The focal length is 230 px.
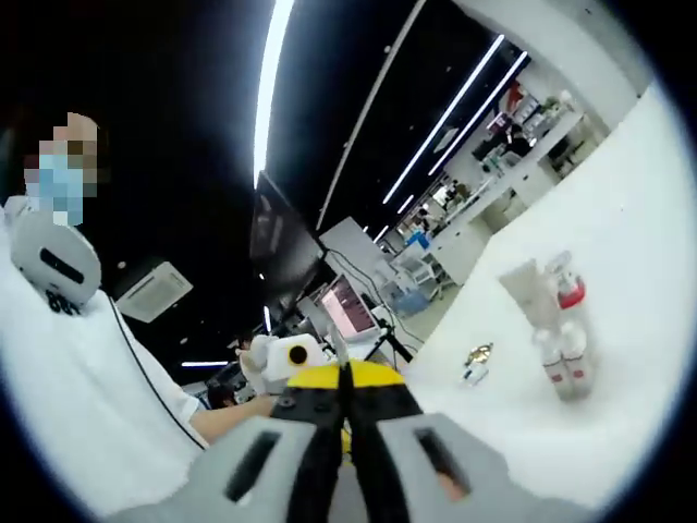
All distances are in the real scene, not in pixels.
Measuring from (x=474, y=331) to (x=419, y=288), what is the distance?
3.27 metres

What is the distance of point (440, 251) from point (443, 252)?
0.177 ft

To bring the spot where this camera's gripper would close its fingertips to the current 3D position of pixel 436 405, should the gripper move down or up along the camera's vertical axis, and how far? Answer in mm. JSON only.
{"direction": "down", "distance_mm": 243}

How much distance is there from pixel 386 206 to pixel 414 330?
3.42m

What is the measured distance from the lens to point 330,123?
8.248 feet

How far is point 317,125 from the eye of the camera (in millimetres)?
2417

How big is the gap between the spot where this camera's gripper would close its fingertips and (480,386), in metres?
0.35

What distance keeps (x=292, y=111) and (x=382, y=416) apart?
260.9 cm

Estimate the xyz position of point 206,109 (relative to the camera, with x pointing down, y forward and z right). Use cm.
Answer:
(-124.5, 131.3, -115.6)

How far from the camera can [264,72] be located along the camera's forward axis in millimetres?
1170

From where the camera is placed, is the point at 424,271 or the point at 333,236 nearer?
the point at 424,271

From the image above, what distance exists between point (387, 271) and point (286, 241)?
3806 millimetres

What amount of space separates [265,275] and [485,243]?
7.996ft

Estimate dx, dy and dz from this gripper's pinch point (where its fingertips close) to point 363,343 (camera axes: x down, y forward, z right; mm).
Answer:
(241, 643, 48)

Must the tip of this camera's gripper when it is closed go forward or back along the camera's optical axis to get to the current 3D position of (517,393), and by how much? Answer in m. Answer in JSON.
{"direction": "forward", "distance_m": 0.099}

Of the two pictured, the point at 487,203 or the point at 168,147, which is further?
the point at 487,203

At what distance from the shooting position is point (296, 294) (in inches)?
34.97

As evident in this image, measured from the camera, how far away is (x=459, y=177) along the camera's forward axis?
481.9 centimetres

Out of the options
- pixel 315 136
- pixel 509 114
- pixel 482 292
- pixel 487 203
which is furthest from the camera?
pixel 509 114

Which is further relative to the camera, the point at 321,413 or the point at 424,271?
the point at 424,271

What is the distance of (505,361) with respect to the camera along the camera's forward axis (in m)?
0.32

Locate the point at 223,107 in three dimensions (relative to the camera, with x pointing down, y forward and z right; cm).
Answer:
(-129.5, 140.7, -103.9)

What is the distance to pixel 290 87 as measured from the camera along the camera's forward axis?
5.605ft

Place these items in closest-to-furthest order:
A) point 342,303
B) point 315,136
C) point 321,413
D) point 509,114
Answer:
point 321,413 < point 342,303 < point 315,136 < point 509,114

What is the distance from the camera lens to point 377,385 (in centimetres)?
8.3

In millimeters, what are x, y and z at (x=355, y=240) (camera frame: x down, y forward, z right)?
(-461, 5306, 213)

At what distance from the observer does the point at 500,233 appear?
3.196ft
